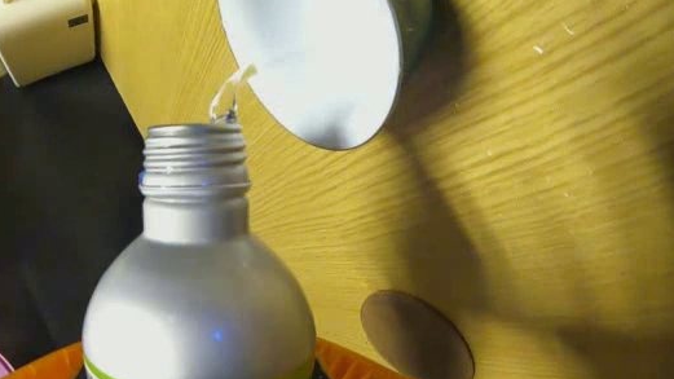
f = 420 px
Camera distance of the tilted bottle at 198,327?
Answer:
About 8.6 cm
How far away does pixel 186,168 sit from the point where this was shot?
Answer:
About 9.3 cm
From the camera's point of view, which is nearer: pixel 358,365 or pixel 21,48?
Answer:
Pixel 358,365
